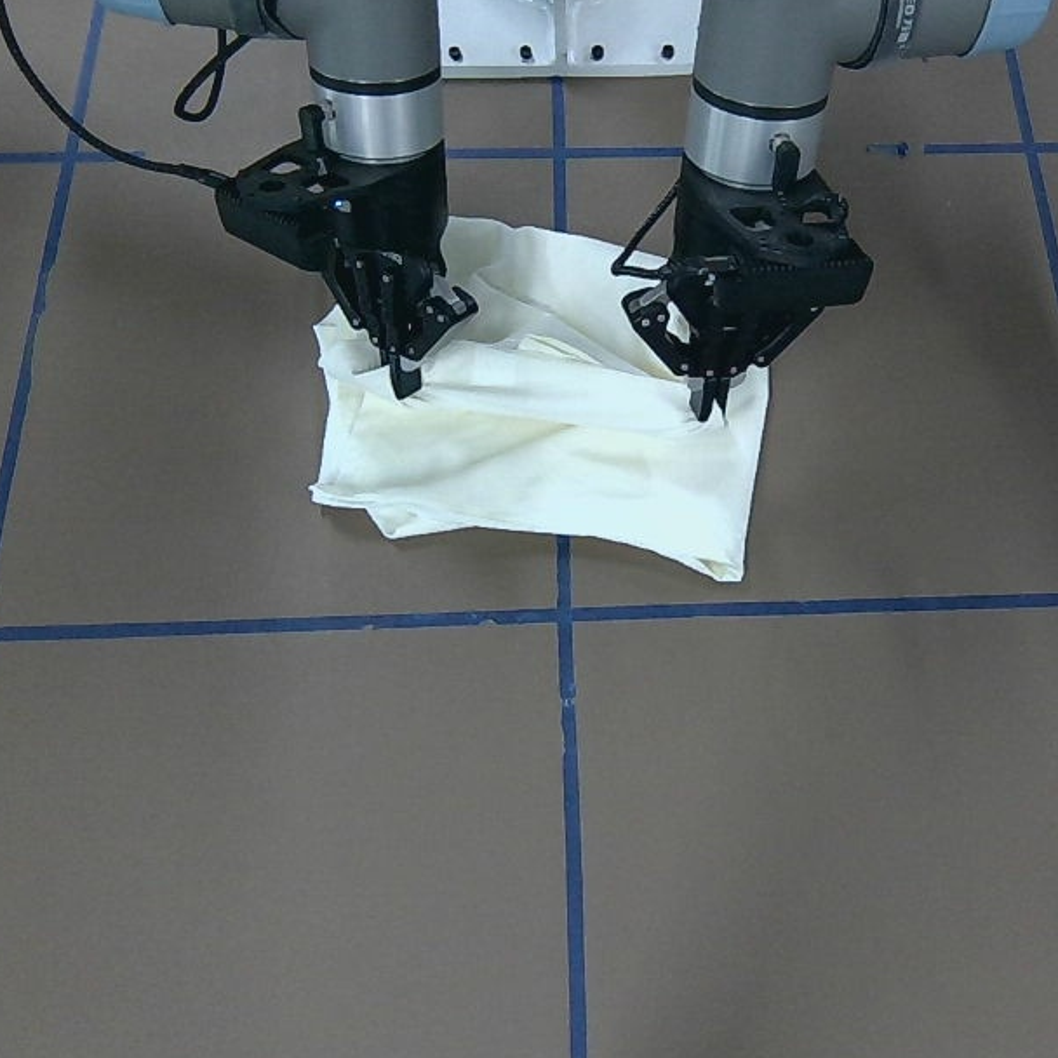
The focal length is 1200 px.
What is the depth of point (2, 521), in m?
0.844
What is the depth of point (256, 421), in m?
0.881
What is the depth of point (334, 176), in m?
0.690
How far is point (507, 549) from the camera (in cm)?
85.4
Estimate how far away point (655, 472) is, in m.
0.842
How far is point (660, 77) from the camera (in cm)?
103.1
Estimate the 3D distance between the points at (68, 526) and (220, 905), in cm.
28.7
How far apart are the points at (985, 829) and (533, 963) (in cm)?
30.2
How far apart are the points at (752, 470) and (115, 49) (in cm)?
65.1
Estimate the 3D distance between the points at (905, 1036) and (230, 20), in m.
0.712
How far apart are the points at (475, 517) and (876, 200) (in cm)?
43.0
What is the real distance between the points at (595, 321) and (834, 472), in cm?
20.8
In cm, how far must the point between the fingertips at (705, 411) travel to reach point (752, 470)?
9.1
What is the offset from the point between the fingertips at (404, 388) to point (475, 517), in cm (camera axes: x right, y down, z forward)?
5.0, 9.0, -0.1
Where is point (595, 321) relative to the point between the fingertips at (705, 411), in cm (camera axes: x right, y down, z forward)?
-7.7, -7.0, 8.0
